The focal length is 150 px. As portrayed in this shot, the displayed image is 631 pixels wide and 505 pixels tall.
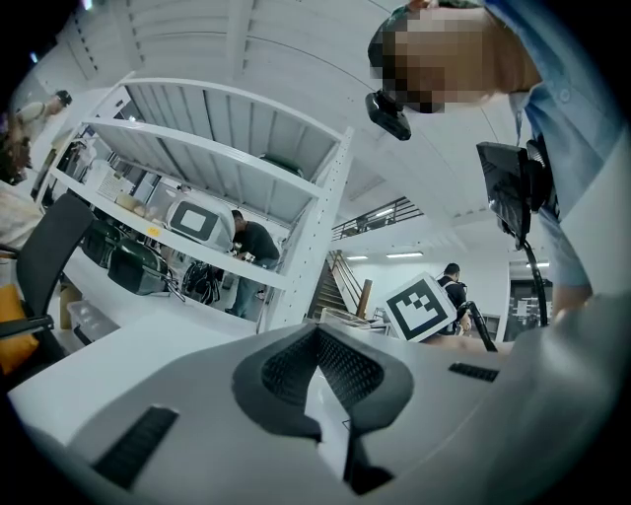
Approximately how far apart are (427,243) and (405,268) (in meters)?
0.99

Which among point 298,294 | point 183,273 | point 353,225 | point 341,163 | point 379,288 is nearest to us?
point 298,294

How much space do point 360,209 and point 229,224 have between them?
469.3 cm

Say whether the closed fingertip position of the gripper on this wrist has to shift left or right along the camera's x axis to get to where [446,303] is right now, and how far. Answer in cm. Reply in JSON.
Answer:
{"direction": "right", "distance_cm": 13.2}

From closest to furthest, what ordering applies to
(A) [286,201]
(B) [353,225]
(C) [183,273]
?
(A) [286,201], (C) [183,273], (B) [353,225]

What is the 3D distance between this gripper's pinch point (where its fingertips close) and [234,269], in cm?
48.4

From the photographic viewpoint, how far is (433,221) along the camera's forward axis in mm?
2192

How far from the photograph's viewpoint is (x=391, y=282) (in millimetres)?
4218

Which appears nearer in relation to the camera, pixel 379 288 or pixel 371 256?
pixel 379 288

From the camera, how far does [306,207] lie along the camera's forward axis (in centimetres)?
82.8

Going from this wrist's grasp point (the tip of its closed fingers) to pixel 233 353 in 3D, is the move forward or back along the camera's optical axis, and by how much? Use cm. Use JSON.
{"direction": "back", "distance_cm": 4.7}

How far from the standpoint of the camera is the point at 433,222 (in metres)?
2.22

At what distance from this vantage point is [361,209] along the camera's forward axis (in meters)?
4.75

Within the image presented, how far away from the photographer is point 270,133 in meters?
0.82

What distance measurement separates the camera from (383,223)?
4150mm

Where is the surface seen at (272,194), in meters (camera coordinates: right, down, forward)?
(-0.251, -0.338, 0.817)

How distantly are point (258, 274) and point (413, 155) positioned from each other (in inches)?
86.52

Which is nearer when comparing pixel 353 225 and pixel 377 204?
pixel 377 204

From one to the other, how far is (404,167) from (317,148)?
1.58 meters

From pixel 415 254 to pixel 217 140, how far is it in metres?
4.52

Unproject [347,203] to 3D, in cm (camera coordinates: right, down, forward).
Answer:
(105.4, -161.7, 471.4)

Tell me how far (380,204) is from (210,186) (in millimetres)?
4355

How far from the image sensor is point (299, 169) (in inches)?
32.39

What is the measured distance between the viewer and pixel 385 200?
389.9 centimetres

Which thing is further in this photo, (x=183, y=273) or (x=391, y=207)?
(x=391, y=207)

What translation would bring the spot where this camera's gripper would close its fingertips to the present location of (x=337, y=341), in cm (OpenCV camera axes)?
(0.6, 0.2, -2.7)

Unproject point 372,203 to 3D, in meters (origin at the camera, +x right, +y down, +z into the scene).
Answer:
(1.728, -1.496, 4.260)
